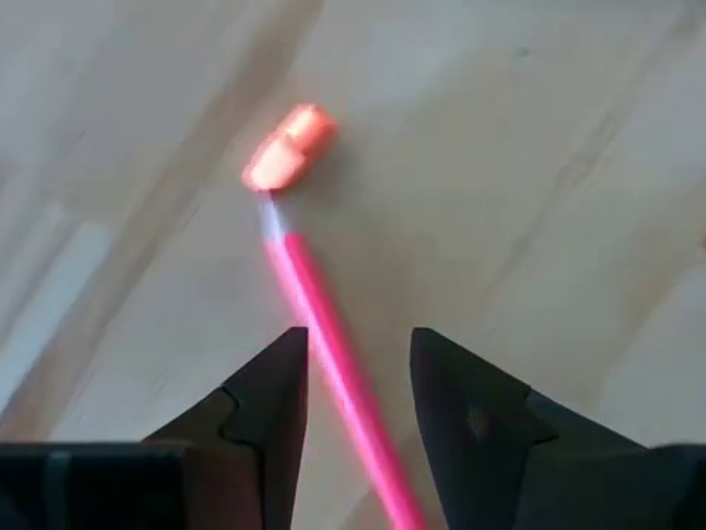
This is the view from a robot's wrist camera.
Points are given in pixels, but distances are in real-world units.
pixel (27, 117) distance from pixel (277, 326): 3 inches
true distance pixel (594, 164) to pixel (147, 181): 5 inches
pixel (505, 41) camera depth: 5 inches
camera-to-pixel (147, 181) distance: 5 inches
